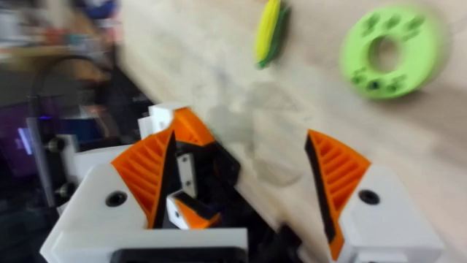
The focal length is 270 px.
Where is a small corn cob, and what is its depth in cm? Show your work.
Pixel: (268, 29)
Opposite edges: (257, 31), (284, 37)
Span in pixels = sqrt((284 - 257)**2 + (37 - 31)**2) = 28 px
Actual span ~ 4.1 cm
Depth = focal length * actual span / span in pixels = 270 * 4.1 / 28 = 39.5 cm
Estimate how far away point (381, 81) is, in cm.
27.2
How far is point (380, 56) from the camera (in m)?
0.287
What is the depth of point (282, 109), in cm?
41.9
